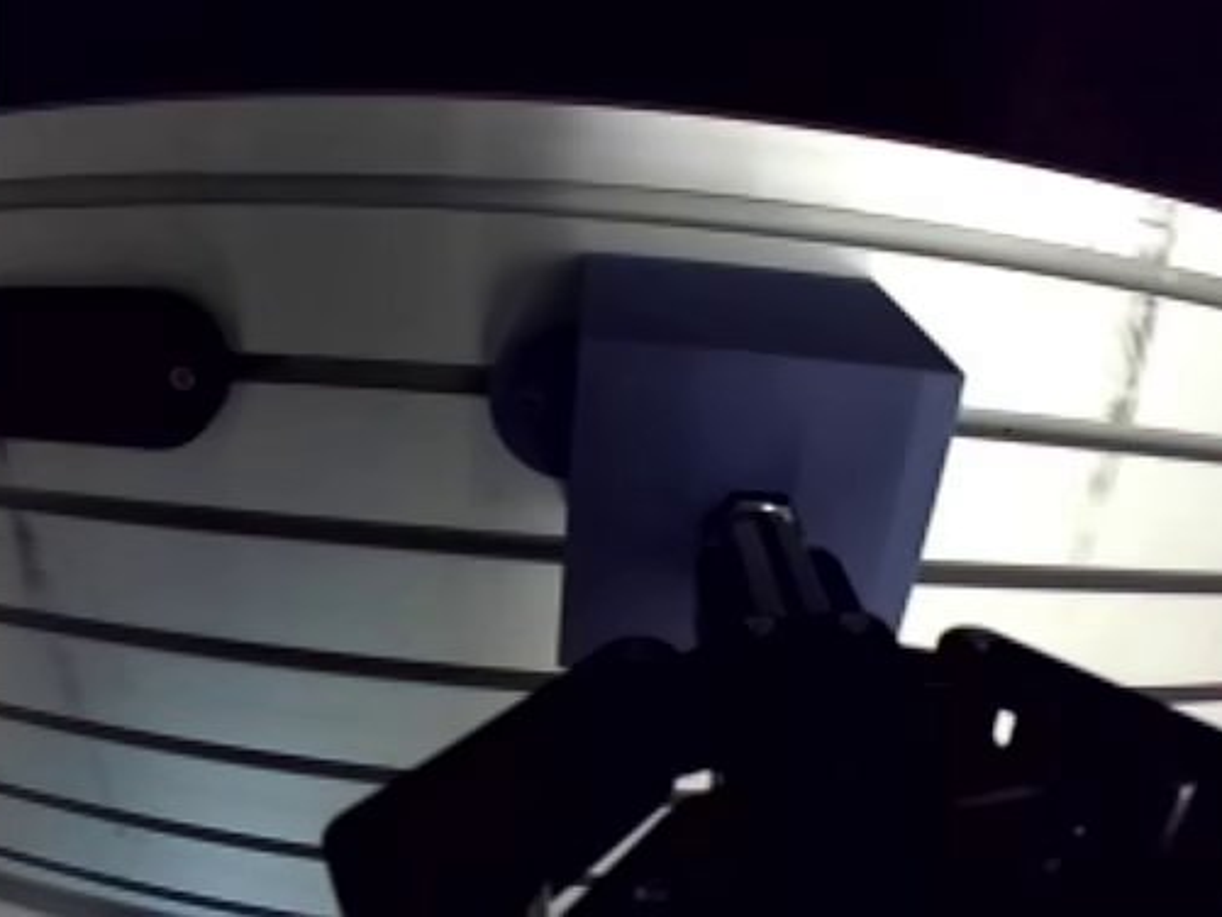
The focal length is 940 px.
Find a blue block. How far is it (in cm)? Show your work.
Position in the image: (764, 384)
Edges: (572, 458), (937, 481)
Size in the image = sqrt((937 - 572)^2 + (481 - 458)^2) = 366 px
True size ≈ 7.2 cm
Depth = focal length * true size / size in the image = 940 * 7.2 / 366 = 18.5 cm
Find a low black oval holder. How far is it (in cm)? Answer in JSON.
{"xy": [64, 364], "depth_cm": 23.1}
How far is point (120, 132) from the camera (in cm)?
21.5
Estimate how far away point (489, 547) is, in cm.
27.3
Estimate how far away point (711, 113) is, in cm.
21.5
